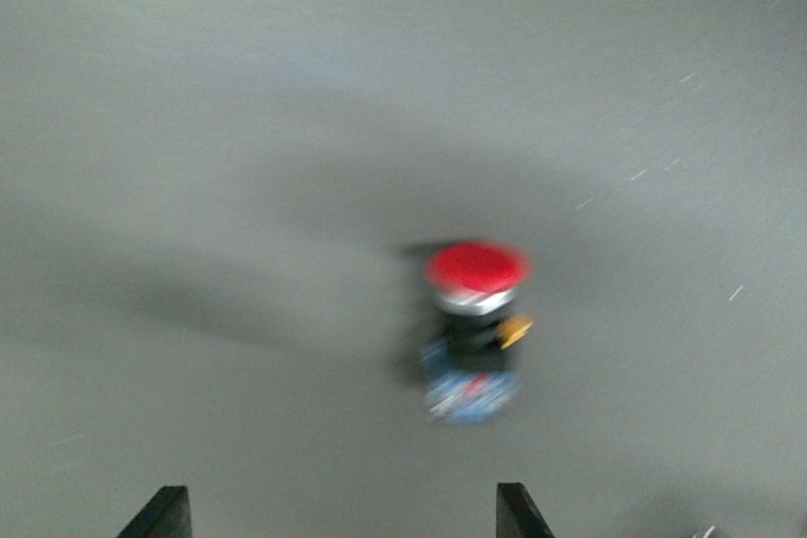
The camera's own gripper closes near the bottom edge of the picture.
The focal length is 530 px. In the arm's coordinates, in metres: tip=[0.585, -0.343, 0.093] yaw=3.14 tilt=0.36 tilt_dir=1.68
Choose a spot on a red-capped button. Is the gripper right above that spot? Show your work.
Red-capped button: at (480, 266)
Spot straight below the gripper: (348, 356)
Gap right in the picture ≈ 0.059 m
Gap up in the picture ≈ 0.051 m
Picture right, in the arm's axes = (cos(yaw), sin(yaw)) = (cos(3.14), sin(3.14)) = (-1.000, 0.002)
Picture up, in the arm's axes = (-sin(yaw), cos(yaw)) = (-0.002, -1.000)
Move = gap right × picture right + gap up × picture up = 0.059 × (-1.000, 0.002) + 0.051 × (-0.002, -1.000) = (-0.059, -0.051) m
Goal = tip + move = (0.585, -0.343) + (-0.059, -0.051) = (0.526, -0.394) m
Length of the move = √((-0.059)² + (-0.051)²) = 0.078 m
Lined up (within 0.02 m)? 0.078 ≥ 0.02, so no
